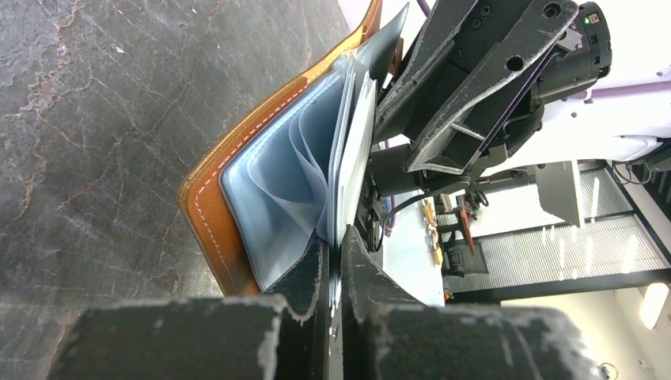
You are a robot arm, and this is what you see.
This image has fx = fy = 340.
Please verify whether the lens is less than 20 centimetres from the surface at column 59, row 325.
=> yes
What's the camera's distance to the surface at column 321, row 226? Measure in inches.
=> The camera sees the surface at column 321, row 226 at a depth of 4.9 inches.
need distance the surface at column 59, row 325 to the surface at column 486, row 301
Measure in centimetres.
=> Measured point to point, the surface at column 59, row 325 and the surface at column 486, row 301 are 448.0 centimetres apart.
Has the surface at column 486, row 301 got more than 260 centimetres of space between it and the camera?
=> yes
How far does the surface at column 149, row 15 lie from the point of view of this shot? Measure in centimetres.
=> From where the picture was taken, the surface at column 149, row 15 is about 17.2 centimetres away.
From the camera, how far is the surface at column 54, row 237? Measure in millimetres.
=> From the viewpoint of this photo, the surface at column 54, row 237 is 113 millimetres away.
